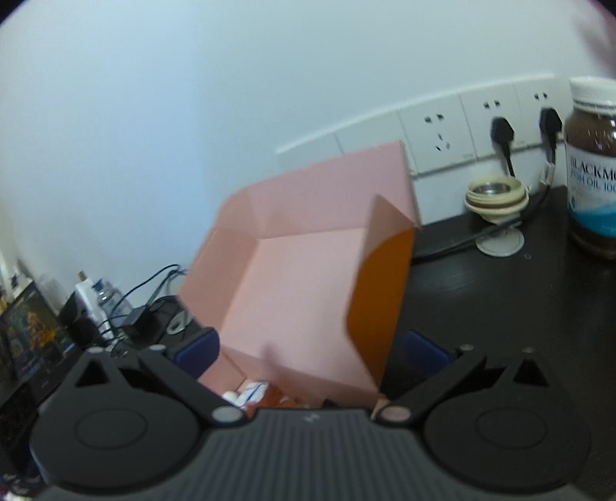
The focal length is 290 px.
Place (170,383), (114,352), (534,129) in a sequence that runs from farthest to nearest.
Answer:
(114,352) > (534,129) > (170,383)

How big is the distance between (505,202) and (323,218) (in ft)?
0.761

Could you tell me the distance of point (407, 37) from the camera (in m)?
0.250

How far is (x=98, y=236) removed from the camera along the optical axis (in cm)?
53.8

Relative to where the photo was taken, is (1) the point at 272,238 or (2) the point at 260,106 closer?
(1) the point at 272,238

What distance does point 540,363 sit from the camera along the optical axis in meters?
0.063

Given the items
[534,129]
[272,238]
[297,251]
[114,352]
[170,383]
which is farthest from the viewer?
[114,352]

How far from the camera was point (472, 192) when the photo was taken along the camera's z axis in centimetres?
29.8

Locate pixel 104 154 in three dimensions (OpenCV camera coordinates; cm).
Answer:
(-39.8, -21.0, 41.7)

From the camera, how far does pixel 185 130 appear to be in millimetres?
371

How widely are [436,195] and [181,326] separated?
1.411 ft

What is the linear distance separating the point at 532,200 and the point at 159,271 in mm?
671

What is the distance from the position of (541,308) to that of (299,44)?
1.275ft

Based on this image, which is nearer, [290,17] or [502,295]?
[502,295]

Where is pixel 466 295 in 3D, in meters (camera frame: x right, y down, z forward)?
(0.145, 0.030, 0.236)

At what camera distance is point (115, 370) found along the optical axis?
6.6cm

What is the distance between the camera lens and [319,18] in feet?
0.841

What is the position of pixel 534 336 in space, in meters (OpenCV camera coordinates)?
(0.175, 0.057, 0.165)

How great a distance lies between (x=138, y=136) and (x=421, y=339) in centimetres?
50.4

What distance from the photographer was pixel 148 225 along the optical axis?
485mm

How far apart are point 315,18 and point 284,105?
130 millimetres

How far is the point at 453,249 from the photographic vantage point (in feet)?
0.964
